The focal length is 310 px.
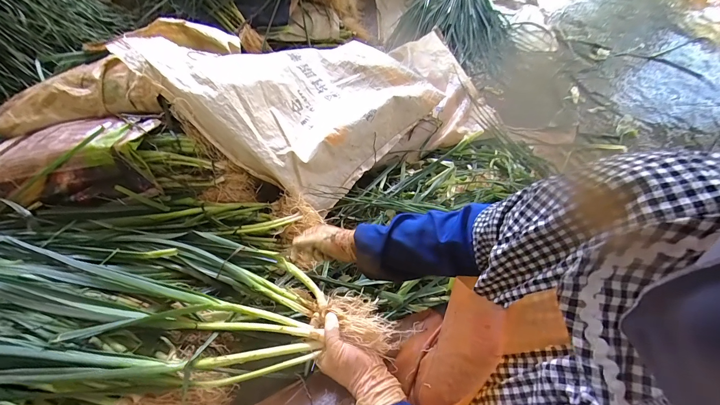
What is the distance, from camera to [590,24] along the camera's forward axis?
1.663 m

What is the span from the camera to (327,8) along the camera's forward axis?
1239mm

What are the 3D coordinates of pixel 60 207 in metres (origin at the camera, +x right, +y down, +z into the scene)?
(-0.628, 0.011, 0.652)

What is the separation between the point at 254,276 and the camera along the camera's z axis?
0.533 m

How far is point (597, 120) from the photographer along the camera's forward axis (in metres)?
1.286

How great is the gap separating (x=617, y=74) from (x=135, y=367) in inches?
77.97

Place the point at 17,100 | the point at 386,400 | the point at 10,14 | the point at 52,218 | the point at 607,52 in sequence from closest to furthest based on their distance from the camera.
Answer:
the point at 386,400
the point at 52,218
the point at 17,100
the point at 10,14
the point at 607,52

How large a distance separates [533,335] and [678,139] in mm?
1537

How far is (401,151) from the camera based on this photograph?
93.7cm

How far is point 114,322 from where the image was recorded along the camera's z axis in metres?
0.457

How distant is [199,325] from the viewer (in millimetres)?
468

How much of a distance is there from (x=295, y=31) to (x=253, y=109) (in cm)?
70.2

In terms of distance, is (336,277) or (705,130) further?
(705,130)

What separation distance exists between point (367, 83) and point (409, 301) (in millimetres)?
608

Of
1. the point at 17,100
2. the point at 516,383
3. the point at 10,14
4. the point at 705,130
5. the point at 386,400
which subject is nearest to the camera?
the point at 516,383

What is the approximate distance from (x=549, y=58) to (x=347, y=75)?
1162 mm

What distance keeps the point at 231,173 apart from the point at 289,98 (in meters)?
0.244

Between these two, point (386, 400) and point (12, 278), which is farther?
point (12, 278)

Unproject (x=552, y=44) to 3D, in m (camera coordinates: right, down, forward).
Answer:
(0.956, -0.788, 1.548)

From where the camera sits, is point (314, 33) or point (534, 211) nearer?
point (534, 211)

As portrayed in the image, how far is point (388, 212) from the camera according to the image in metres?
0.817

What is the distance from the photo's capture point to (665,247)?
0.161 meters

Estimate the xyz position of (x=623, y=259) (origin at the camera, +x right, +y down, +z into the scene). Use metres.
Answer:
(0.145, 0.031, 0.171)
